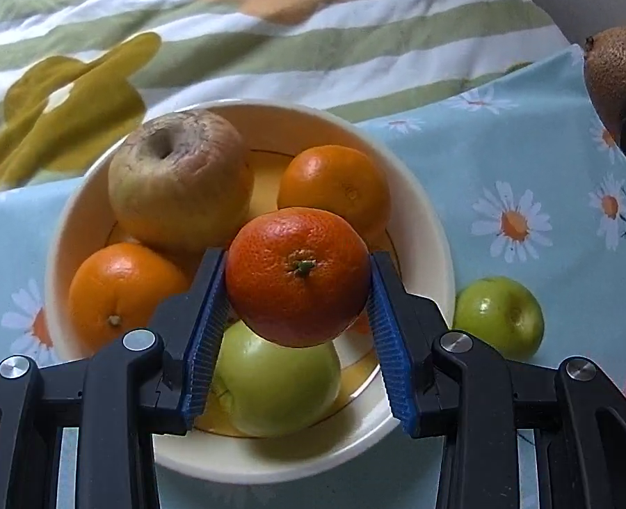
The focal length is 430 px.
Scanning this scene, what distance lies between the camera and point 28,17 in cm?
52.8

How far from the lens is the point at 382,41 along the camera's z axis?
0.559m

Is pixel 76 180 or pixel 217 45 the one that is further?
pixel 217 45

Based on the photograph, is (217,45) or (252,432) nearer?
(252,432)

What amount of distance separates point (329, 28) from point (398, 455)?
1.837 ft

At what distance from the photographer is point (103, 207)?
0.212 meters

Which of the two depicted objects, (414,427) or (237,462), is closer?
(414,427)

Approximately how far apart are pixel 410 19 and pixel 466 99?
340mm

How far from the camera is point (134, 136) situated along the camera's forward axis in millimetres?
186

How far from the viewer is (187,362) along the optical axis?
79 millimetres

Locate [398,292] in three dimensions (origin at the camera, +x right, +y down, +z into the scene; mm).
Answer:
(20, 9, 101)

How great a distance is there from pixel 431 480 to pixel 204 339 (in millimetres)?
170

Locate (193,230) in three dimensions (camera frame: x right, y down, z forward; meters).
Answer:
(-0.051, -0.009, 0.181)

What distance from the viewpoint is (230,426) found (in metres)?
0.192

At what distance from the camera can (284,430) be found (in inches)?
6.54

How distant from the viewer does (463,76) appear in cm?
53.4

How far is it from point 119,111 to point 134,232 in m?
0.353

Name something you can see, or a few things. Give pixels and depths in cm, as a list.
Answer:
- wrinkled yellowish apple (181,182): 17.1 cm
- small green apple (501,317): 18.3 cm
- daisy tablecloth (546,227): 25.9 cm
- dark orange tangerine (299,276): 9.9 cm
- cream bowl (411,236): 22.3 cm
